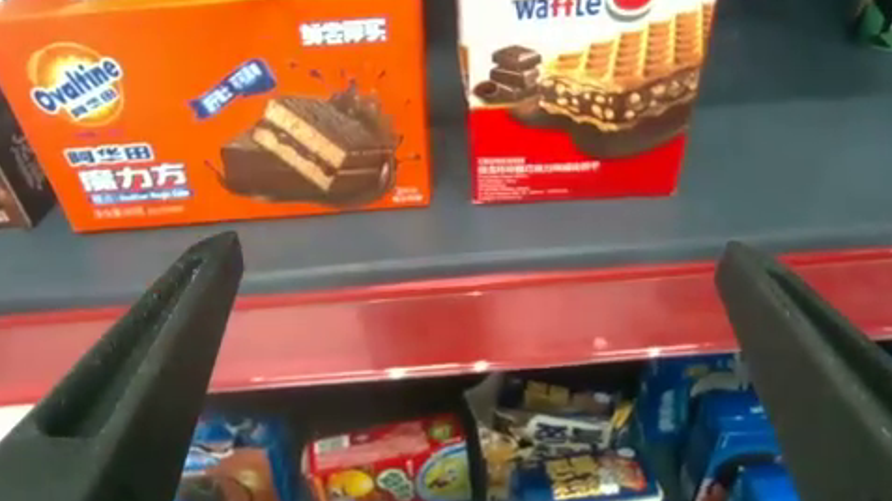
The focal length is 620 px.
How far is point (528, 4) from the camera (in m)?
0.24
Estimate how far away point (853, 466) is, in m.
0.08
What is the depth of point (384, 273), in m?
0.26
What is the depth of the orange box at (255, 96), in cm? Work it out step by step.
Physical size ≈ 17.4 cm
Endpoints: (15, 114), (423, 84)
Size in pixels = sqrt((423 - 15)^2 + (114 - 84)^2) = 409 px
Depth = focal length * physical size / size in pixels = 620 * 17.4 / 409 = 26.4 cm
